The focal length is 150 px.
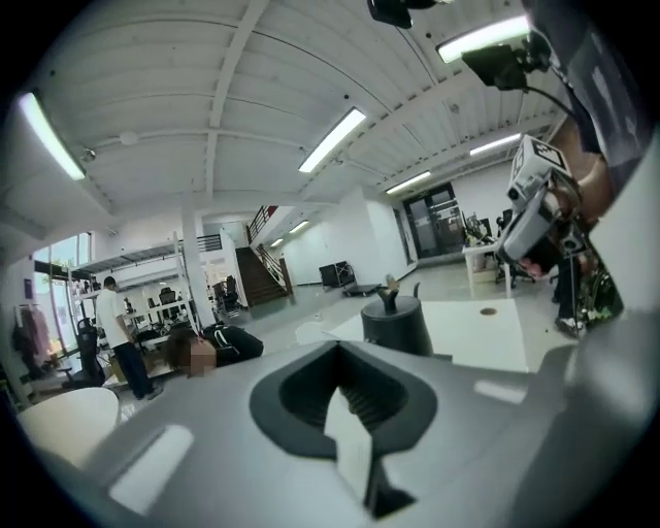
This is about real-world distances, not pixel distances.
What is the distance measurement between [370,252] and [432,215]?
9.384ft

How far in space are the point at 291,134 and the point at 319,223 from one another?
3.302 m

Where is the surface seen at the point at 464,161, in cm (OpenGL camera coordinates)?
(335.5, 265.0, -286.8)

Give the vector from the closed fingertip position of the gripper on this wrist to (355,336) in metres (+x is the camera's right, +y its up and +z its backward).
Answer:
(0.067, -0.205, -0.412)

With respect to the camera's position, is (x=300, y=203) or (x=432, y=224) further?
(x=432, y=224)

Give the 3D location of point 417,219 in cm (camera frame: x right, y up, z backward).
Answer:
(296.4, 161.0, -507.7)

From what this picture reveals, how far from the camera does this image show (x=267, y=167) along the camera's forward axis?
2.306m

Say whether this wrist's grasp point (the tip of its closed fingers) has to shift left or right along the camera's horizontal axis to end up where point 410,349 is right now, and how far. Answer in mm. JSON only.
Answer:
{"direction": "right", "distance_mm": 106}

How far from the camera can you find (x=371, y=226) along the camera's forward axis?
377.4 centimetres

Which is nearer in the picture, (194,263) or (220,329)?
(220,329)

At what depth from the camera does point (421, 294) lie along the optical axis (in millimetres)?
2776

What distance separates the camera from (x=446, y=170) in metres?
3.315

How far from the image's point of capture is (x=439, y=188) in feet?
14.042

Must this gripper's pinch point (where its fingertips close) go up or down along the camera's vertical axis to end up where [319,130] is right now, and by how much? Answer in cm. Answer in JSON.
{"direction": "up", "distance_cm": 193.6}

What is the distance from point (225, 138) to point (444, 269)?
17.841ft

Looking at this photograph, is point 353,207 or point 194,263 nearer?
point 194,263

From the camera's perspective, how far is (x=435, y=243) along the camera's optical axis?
4841mm

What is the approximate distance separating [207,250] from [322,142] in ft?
24.618

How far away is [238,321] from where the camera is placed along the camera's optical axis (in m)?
3.272

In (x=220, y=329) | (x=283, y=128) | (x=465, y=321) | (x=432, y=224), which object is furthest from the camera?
(x=432, y=224)

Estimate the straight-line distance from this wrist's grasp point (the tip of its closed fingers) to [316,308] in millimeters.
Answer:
3632

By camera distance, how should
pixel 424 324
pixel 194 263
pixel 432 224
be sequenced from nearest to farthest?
pixel 424 324
pixel 194 263
pixel 432 224

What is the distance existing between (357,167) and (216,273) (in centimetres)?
728.4

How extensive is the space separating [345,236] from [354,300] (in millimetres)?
1848

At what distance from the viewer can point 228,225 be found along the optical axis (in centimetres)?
694.3

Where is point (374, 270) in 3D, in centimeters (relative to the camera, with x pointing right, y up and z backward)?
(106.9, -17.3, -400.5)

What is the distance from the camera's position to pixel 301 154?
2.215m
